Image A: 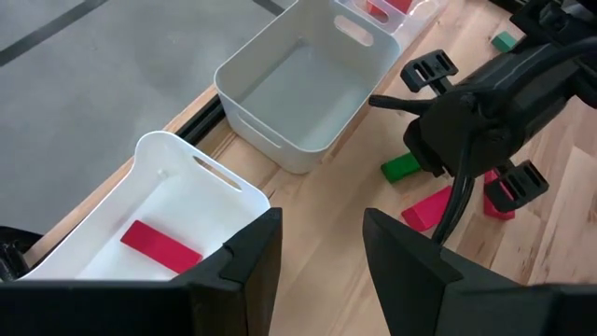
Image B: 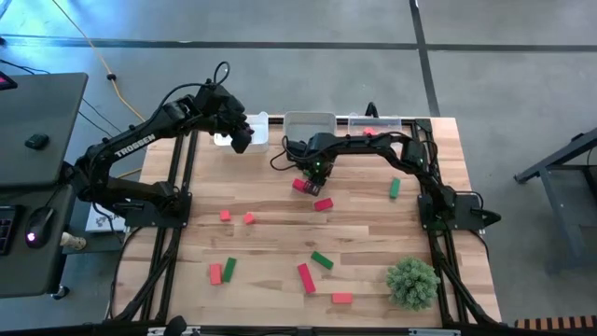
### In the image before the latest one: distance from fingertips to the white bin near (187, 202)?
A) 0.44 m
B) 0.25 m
B

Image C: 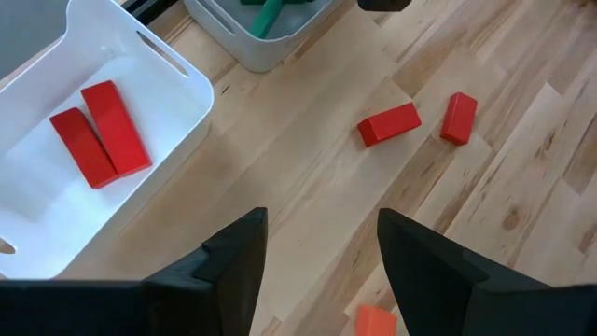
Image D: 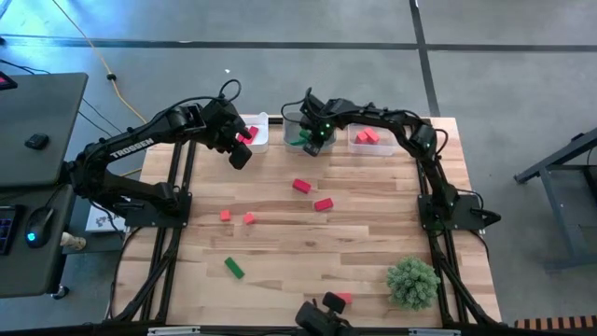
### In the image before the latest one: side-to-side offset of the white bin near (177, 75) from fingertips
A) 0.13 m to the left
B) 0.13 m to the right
A

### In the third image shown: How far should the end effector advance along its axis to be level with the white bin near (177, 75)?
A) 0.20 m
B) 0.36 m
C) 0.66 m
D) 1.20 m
A

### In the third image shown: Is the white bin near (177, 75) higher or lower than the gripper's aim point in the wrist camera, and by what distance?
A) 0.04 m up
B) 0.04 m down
A

